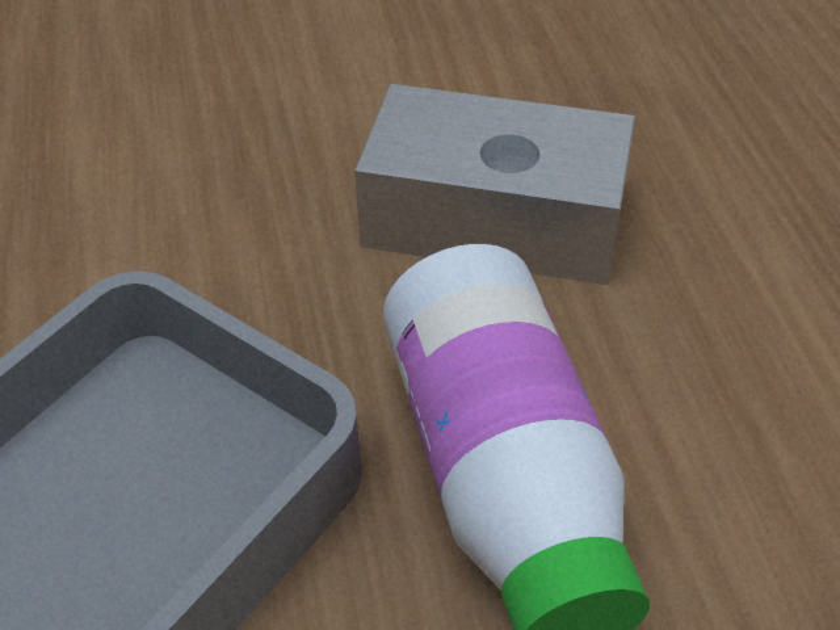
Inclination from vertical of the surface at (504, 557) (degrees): 27°
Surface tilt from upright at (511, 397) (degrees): 84°
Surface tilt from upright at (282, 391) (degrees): 0°
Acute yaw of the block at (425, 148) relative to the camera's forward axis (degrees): 76°
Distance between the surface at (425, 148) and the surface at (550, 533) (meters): 0.136 meters
